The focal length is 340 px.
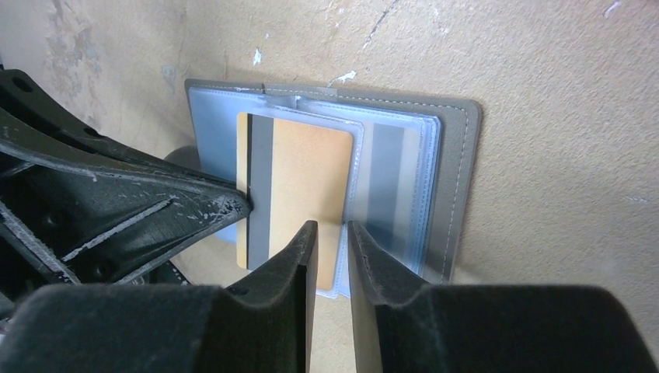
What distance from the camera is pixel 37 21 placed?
308 mm

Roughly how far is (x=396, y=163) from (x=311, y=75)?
5.7cm

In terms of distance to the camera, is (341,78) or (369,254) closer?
(369,254)

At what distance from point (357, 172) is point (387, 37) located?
5.3 cm

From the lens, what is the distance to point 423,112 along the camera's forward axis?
12.6 cm

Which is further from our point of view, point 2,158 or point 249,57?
point 249,57

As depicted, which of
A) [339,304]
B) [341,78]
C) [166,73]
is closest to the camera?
[341,78]

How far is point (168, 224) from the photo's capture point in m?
0.157

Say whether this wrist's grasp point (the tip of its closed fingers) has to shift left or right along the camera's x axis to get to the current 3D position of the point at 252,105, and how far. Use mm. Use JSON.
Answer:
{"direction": "left", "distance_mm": 38}

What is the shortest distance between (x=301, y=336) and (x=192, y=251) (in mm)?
216

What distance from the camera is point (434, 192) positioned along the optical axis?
0.130 m

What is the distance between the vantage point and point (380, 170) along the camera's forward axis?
137 mm

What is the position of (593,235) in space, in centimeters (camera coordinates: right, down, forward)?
(8.4, 1.4, 10.9)

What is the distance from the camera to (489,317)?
0.032 meters

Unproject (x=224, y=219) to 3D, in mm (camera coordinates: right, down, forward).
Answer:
(-54, 13, 162)

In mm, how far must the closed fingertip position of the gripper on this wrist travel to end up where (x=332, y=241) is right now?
14

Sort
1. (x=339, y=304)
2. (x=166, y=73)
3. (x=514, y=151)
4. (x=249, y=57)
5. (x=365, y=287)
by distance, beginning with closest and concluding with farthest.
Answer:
1. (x=365, y=287)
2. (x=514, y=151)
3. (x=249, y=57)
4. (x=339, y=304)
5. (x=166, y=73)

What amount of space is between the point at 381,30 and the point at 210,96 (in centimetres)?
9.4

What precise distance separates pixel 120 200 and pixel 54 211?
27 mm

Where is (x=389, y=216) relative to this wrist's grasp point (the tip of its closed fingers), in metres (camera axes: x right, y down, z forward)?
(0.024, -0.005, -0.007)

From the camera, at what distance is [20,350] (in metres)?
0.030

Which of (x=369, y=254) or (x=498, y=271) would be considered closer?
(x=369, y=254)

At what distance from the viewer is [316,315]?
21.2 cm

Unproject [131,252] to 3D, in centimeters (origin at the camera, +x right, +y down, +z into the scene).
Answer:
(-9.7, 2.9, 15.8)

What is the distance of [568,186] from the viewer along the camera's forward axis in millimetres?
108

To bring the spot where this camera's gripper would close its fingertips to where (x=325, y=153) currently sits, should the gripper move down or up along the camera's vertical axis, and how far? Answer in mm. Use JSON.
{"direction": "up", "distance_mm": 32}

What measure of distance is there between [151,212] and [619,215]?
0.179 metres
